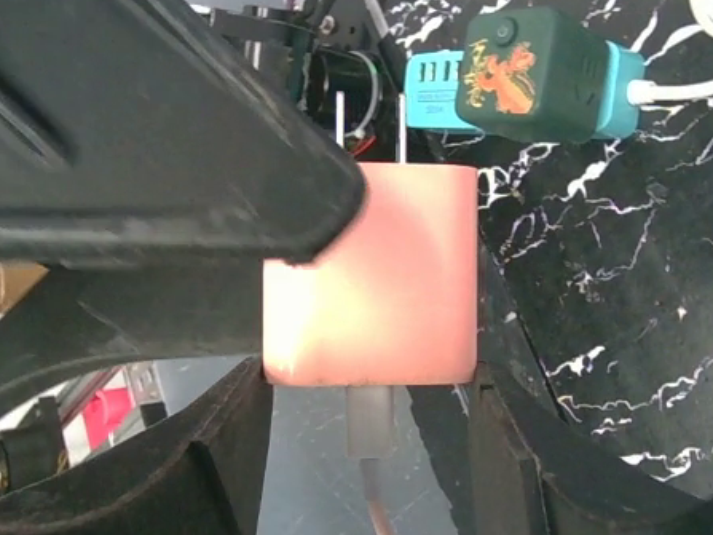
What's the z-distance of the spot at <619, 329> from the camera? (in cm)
~39.4 centimeters.
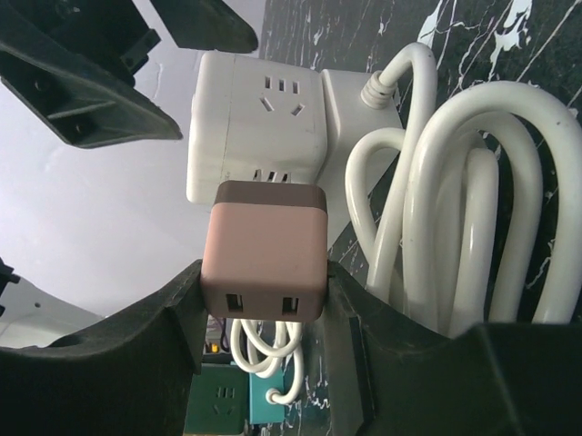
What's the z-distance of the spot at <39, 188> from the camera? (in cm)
~67.9 centimeters.
